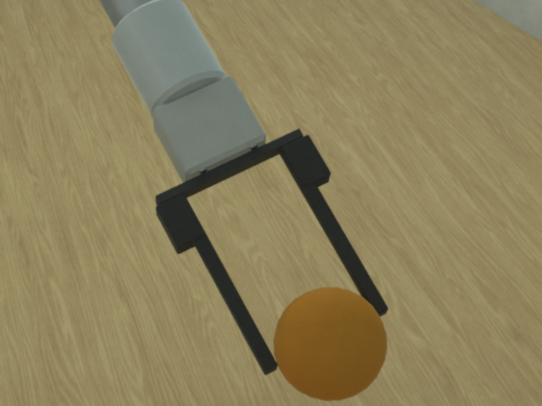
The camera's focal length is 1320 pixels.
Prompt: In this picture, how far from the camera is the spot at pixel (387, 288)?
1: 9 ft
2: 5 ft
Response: 1: 9 ft

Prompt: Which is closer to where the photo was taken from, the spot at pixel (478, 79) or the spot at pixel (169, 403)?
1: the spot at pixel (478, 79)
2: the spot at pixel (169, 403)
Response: 2: the spot at pixel (169, 403)

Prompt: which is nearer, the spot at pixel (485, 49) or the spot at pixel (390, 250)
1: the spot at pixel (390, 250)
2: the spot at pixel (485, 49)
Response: 1: the spot at pixel (390, 250)

